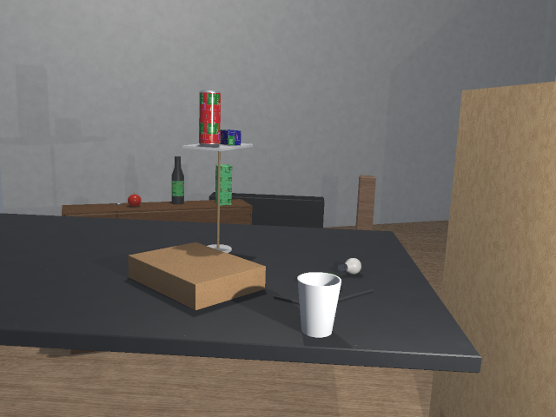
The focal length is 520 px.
Estimate how far from the lens the bulb @ (351, 266) is.
a) 48.1 inches b) 104.7 inches
=> a
Distance from the bulb @ (351, 266) to the point at (334, 303)?
a) 46.0 inches b) 7.3 inches c) 13.5 inches d) 24.9 inches
=> c
Which of the can @ (209, 117) and the point at (227, 286) is at the greater distance from the camera?
a) the can @ (209, 117) b) the point at (227, 286)
=> a
How far is it from the can @ (209, 117) over to the box @ (230, 137)?
a) 3.1 inches b) 1.6 inches
=> a
Work out how far the box @ (230, 137) is from the camera's viewpoint.
a) 182.3 inches b) 340.0 inches c) 52.4 inches d) 97.7 inches
=> c
Tell me if the point at (153, 260) is beyond 20 inches from the camera.
a) Yes b) No
=> a
Could you estimate how far the point at (334, 303) is from the camera?
a) 35.0 inches b) 7.7 inches c) 16.4 inches
=> a
